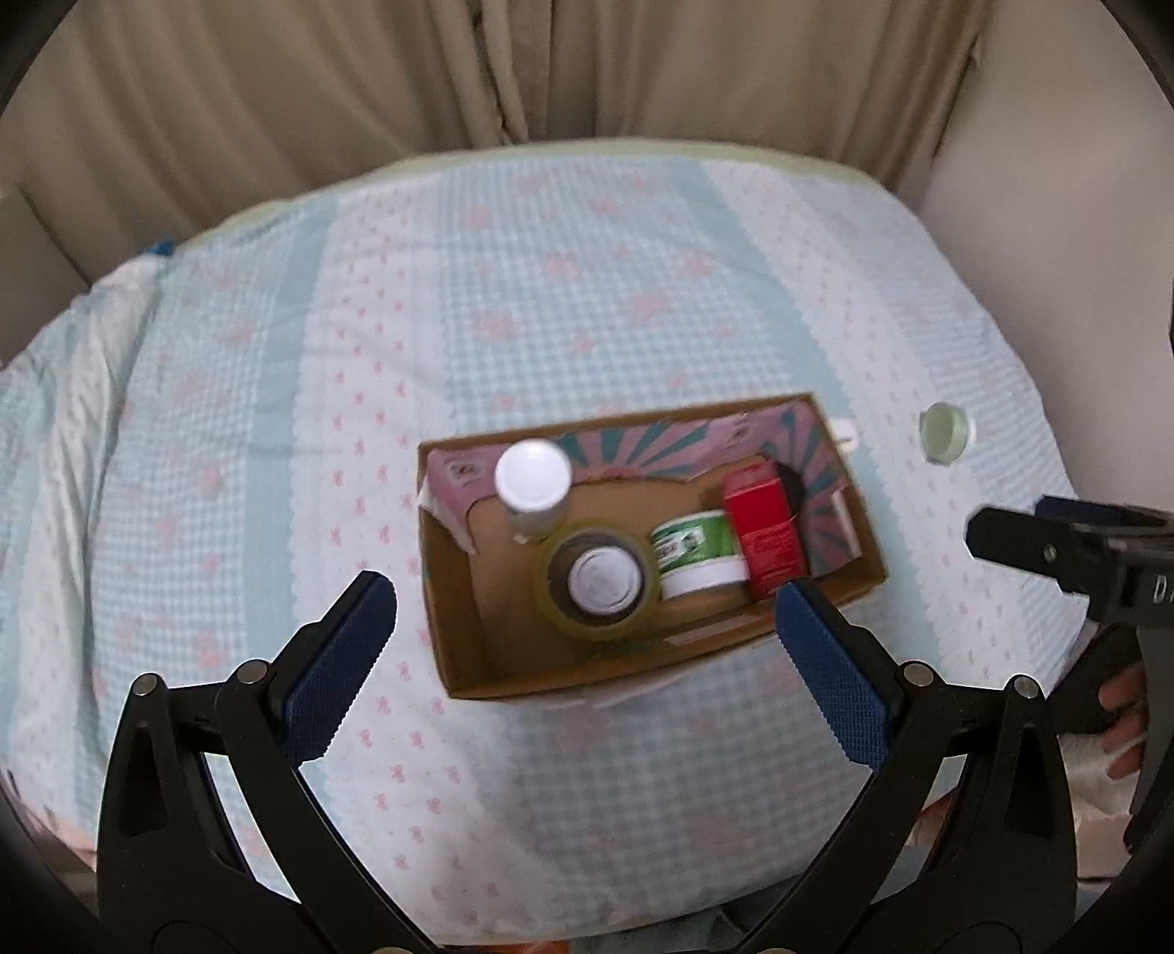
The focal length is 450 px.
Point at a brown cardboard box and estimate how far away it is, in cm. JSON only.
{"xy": [495, 647], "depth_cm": 32.6}
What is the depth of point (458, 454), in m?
0.311
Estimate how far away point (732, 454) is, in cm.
39.1
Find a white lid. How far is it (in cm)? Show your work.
Pixel: (532, 478)
Edge pixels: (494, 475), (571, 475)
Apparent size = 571 - 494 = 77 px
Actual size ~ 4.9 cm
Depth = focal length * actual size / apparent size = 450 * 4.9 / 77 = 28.6 cm
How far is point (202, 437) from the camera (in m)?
0.381
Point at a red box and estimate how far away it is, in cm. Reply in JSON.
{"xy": [760, 514], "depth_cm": 31.4}
